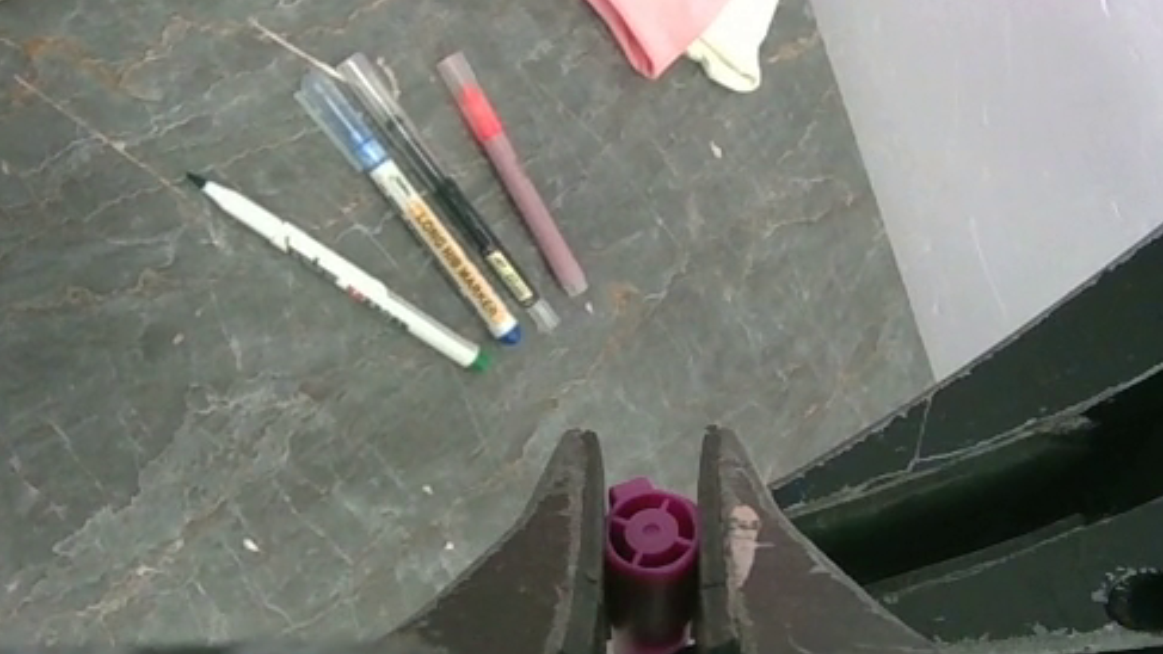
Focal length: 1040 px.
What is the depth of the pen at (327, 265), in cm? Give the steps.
Real size ≈ 13.6 cm
Endpoints: (187, 174), (486, 367)
Size in pixels = √((486 - 187)² + (367 - 174)²) = 356 px
Depth = focal length · real size / size in pixels = 1040 · 13.6 / 356 = 39.7 cm
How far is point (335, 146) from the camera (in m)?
0.408
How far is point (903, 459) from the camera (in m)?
0.152
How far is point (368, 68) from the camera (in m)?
0.415
